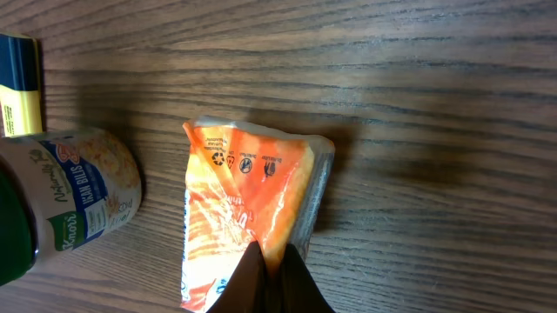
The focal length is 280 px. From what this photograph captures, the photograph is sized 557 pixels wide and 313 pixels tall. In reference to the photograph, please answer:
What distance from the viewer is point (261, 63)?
0.417ft

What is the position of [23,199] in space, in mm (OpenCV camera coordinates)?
(-106, 19, 117)

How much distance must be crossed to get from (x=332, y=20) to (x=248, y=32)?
0.124ft

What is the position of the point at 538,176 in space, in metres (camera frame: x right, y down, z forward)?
(0.090, 0.007, 0.096)

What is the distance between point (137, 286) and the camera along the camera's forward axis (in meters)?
0.201

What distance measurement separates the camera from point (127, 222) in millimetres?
189

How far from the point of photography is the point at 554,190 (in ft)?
0.312

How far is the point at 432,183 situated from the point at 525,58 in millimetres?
50

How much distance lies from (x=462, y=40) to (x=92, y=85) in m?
0.195

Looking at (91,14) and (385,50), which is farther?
(91,14)

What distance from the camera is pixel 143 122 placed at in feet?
0.537

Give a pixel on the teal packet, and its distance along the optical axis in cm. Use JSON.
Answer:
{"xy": [79, 200], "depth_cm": 13.6}

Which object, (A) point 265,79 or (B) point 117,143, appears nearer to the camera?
(A) point 265,79

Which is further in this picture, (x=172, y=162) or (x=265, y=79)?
(x=172, y=162)

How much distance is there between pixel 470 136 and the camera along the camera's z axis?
0.332 feet

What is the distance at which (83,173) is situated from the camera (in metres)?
0.140

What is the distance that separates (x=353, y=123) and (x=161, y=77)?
0.341ft

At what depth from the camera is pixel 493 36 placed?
0.093 m
